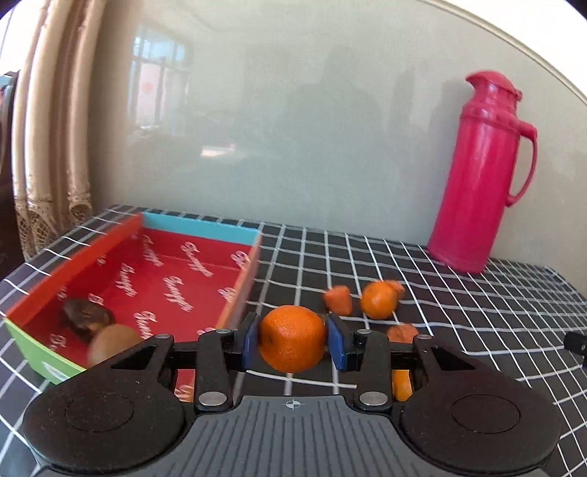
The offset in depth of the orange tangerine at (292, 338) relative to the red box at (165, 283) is -157 mm.
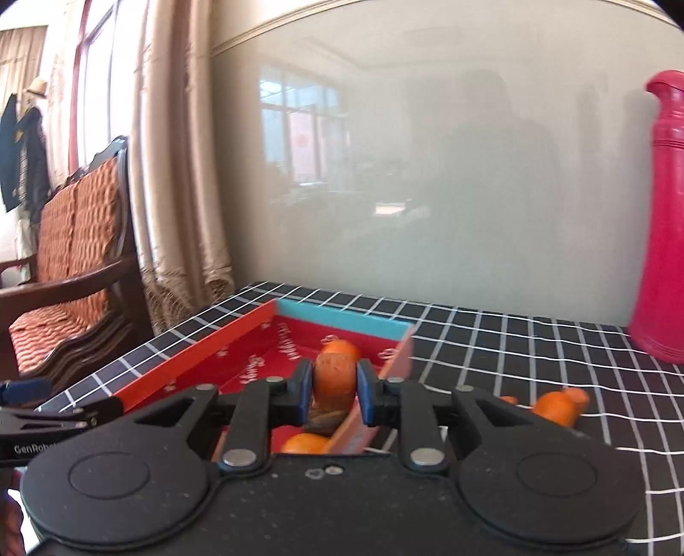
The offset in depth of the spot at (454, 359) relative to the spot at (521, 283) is -96 mm.
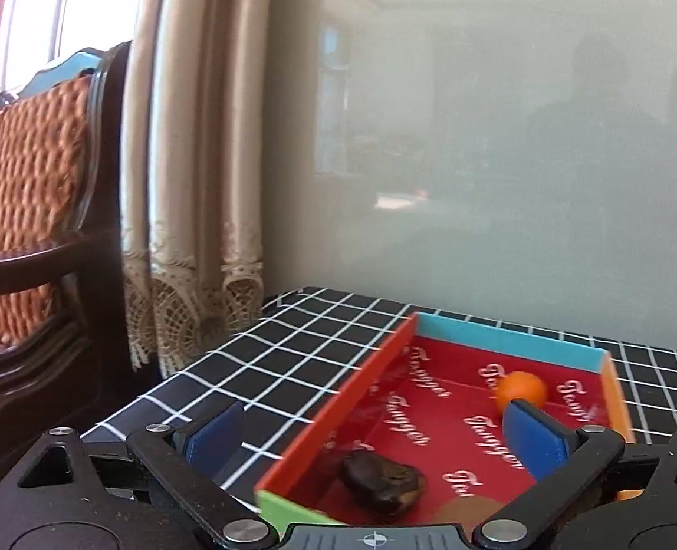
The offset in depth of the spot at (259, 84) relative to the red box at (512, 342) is 221 mm.
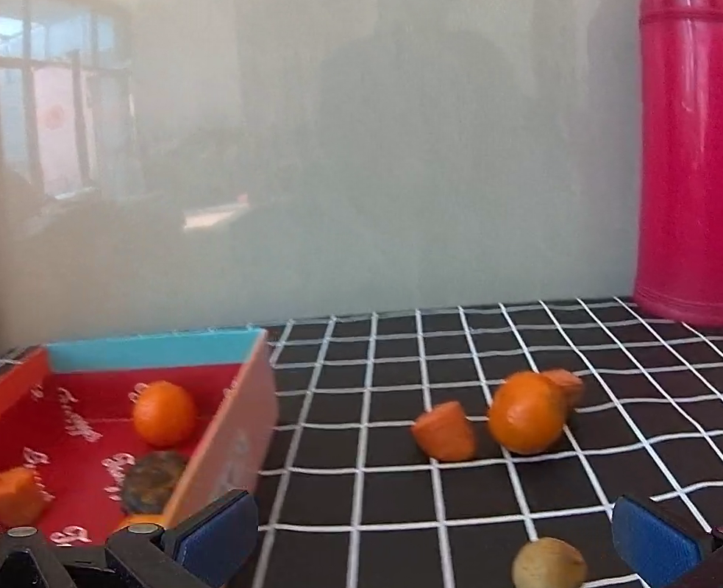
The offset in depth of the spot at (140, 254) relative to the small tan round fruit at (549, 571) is 373 mm.
